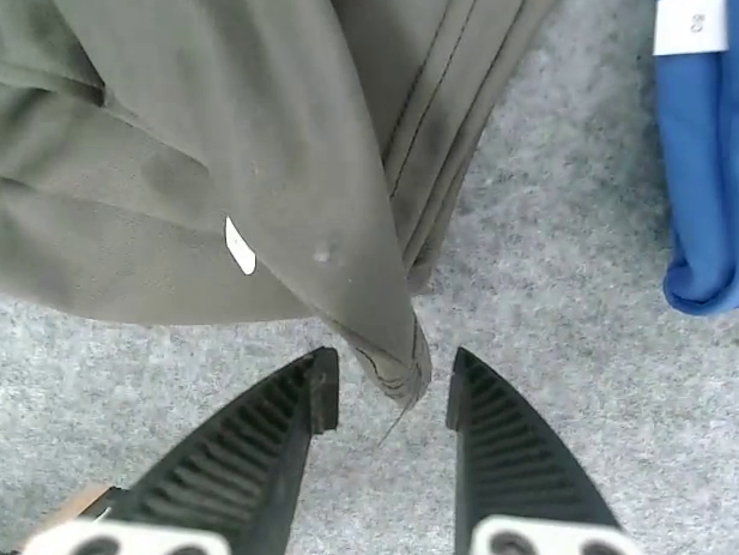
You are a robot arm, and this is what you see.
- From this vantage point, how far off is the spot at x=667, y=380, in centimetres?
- It's about 21 centimetres away.
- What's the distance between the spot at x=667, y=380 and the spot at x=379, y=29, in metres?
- 0.17 metres
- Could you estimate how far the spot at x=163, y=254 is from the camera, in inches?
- It's 7 inches away.
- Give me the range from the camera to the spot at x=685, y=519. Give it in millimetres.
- The depth is 233 millimetres.
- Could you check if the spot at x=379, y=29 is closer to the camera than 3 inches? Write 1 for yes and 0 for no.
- 0
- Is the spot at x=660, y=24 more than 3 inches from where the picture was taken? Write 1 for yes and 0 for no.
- 1
